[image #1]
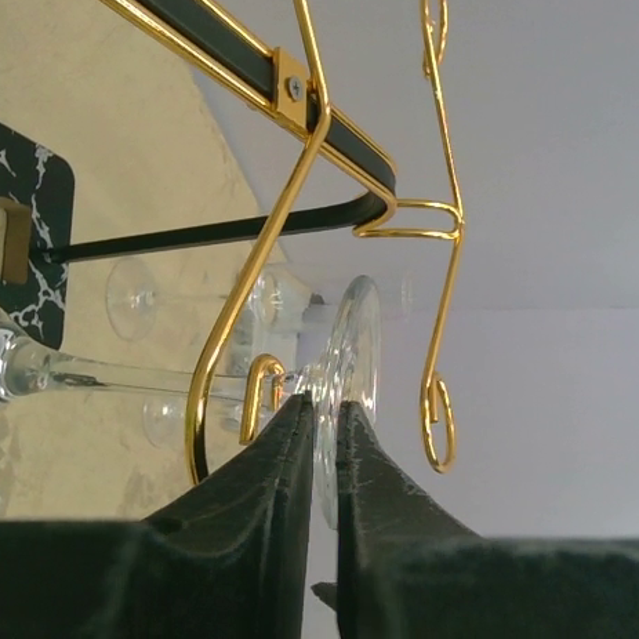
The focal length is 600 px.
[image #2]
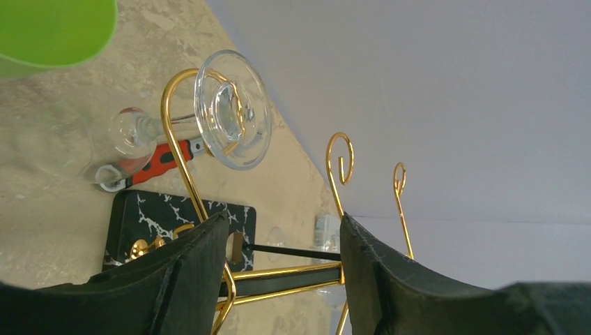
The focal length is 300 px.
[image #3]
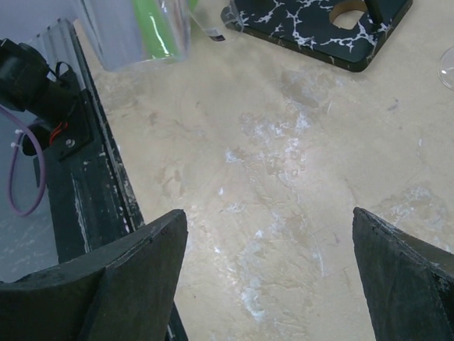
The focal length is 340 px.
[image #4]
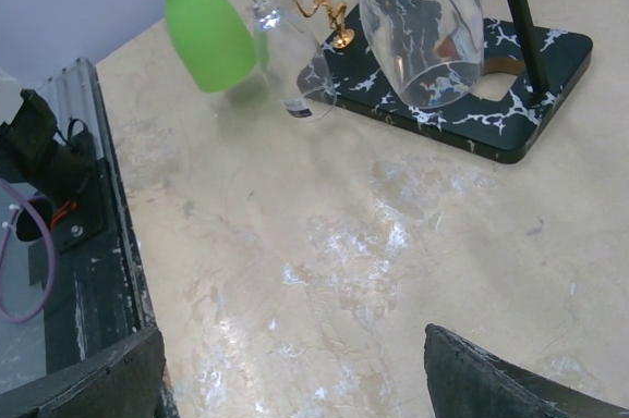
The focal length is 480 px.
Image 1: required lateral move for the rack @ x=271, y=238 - left
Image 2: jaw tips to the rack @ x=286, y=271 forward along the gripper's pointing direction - 9 mm
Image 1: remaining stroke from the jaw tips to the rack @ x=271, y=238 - 37 mm
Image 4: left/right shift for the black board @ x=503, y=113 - 181 mm to the right
